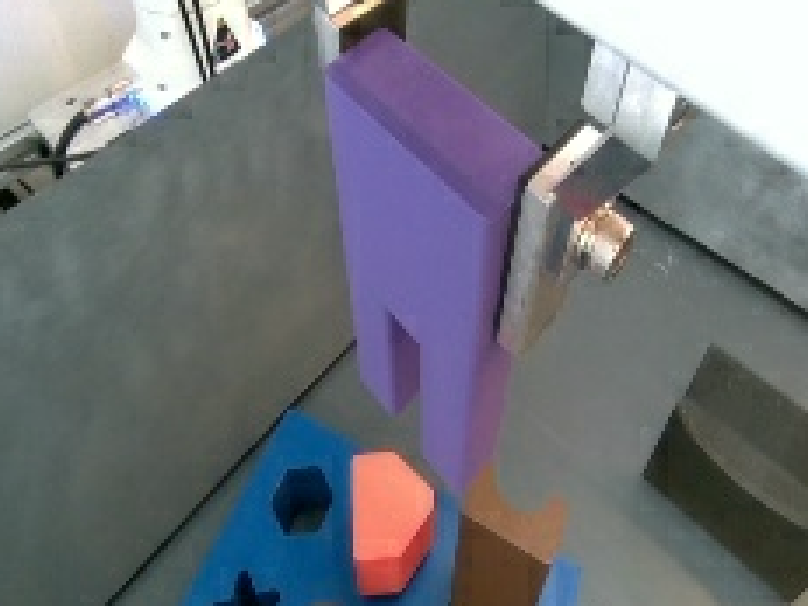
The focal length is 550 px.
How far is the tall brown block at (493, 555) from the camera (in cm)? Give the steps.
True span ≈ 4.6 cm
Opposite edges: (461, 544), (547, 574)
Span in pixels = √((547 - 461)² + (574 - 544)²) = 91 px
Depth = focal length × true span / span in pixels = 550 × 4.6 / 91 = 27.8 cm
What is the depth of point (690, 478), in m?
0.410
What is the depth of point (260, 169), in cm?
46.2
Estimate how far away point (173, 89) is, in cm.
57.5
